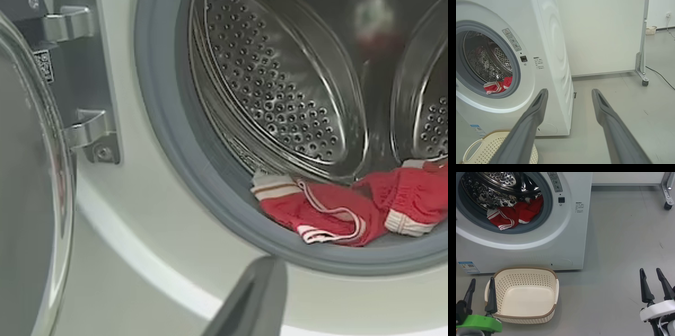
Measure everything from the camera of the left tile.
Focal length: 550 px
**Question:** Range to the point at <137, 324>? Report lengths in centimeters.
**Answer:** In this image, the depth of the point at <137, 324> is roughly 52.9 centimeters.

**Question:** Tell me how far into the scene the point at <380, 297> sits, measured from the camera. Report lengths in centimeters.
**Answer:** The camera sees the point at <380, 297> at a depth of 47.3 centimeters.

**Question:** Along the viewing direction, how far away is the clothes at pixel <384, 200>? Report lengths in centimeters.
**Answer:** The range from the camera to the clothes at pixel <384, 200> is 48.8 centimeters.

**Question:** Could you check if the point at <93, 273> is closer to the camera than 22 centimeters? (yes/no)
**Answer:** No.

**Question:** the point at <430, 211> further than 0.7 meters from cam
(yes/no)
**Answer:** No.

